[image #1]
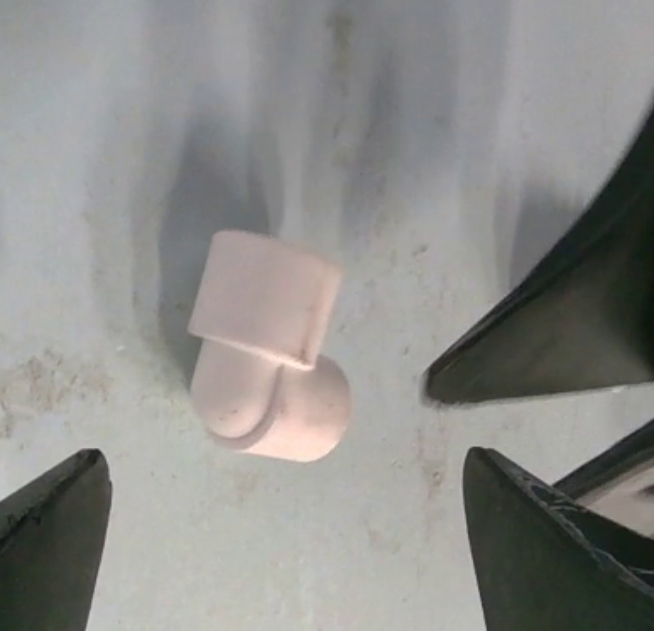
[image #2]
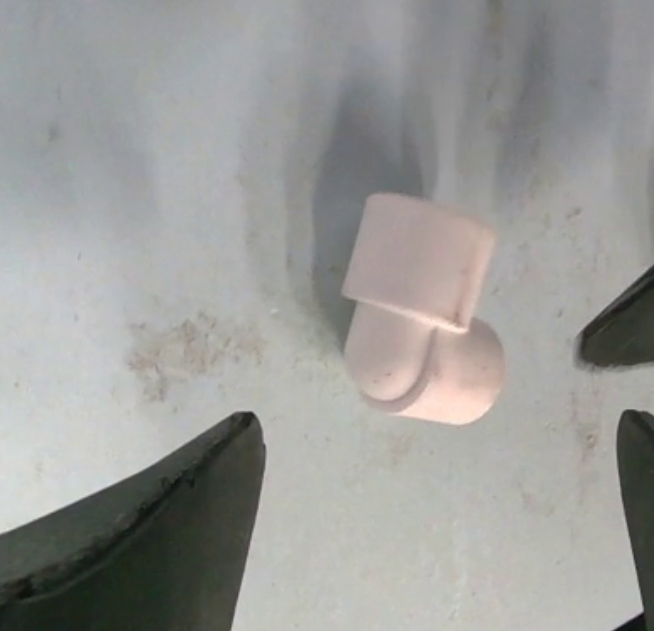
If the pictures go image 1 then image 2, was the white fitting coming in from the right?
No.
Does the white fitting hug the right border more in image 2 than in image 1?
Yes.
